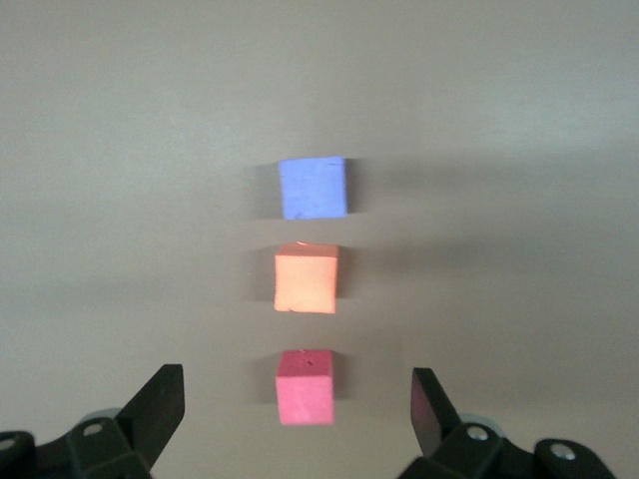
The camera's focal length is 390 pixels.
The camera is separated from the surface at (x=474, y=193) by 43.2 centimetres.
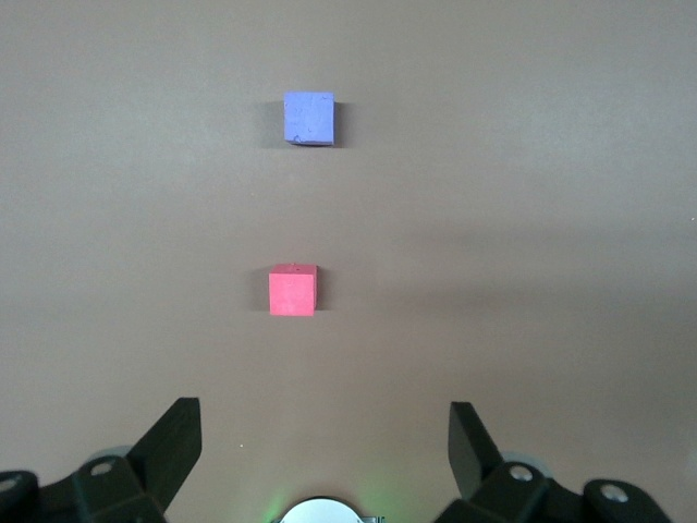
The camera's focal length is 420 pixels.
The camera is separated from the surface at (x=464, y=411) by 14.2 centimetres.
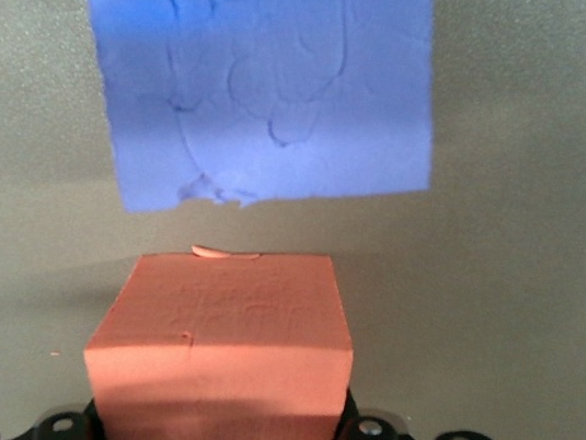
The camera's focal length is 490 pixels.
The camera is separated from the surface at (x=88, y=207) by 15.5 centimetres.
